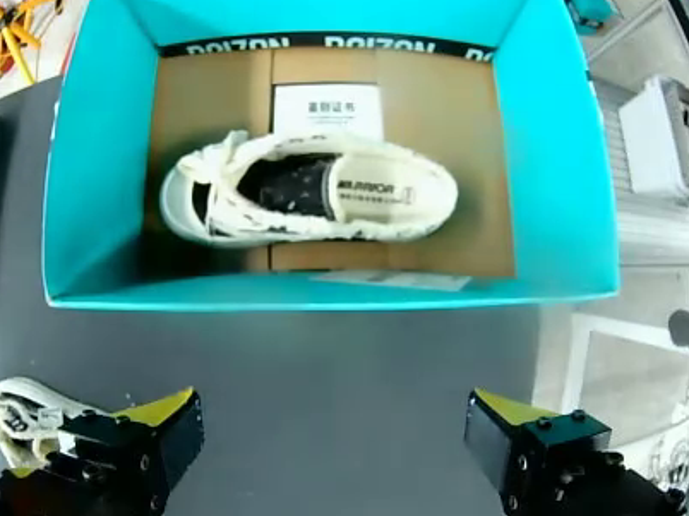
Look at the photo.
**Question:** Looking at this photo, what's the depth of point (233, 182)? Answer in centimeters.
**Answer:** 27.0cm

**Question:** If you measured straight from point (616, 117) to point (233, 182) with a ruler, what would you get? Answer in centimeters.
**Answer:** 148.7cm

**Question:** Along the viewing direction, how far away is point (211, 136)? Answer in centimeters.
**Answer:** 34.5cm

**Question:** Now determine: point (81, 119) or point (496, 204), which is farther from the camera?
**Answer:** point (496, 204)

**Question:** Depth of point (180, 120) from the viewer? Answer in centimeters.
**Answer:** 34.2cm

